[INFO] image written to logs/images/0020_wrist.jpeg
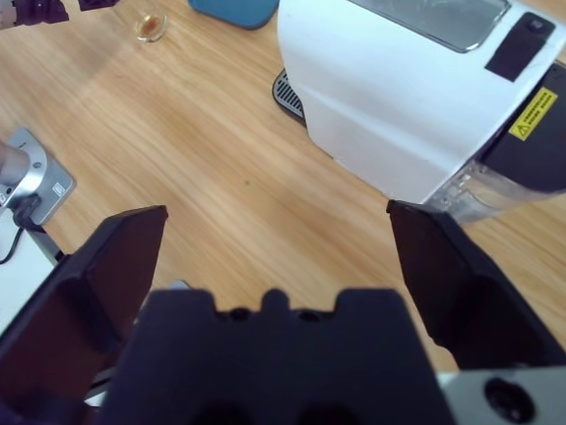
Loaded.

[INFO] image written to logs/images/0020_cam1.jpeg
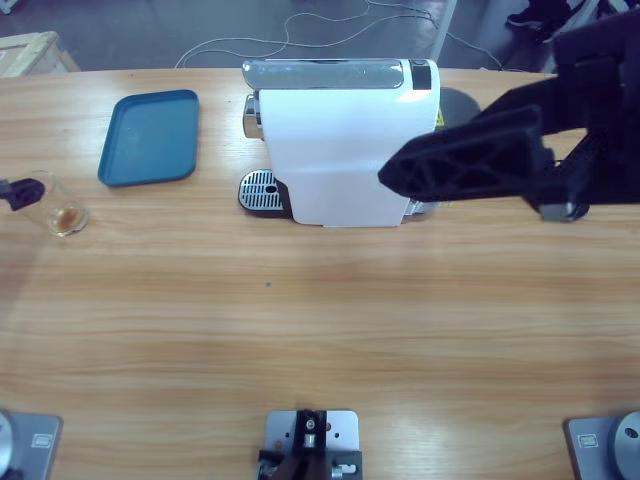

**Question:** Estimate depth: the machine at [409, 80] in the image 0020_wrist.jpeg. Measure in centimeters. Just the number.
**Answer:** 20.9

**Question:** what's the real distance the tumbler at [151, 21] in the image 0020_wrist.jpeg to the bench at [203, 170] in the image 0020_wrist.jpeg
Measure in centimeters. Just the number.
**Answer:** 28.9

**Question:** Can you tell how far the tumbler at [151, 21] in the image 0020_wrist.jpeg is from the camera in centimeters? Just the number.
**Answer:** 50.6

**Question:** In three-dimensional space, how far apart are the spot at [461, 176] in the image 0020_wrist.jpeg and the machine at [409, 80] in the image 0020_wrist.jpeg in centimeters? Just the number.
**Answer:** 9.2

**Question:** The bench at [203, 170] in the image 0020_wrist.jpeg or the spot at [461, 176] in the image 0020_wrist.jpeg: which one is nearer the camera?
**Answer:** spot at [461, 176] in the image 0020_wrist.jpeg

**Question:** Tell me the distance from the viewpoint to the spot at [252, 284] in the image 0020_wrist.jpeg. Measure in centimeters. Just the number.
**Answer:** 39.5

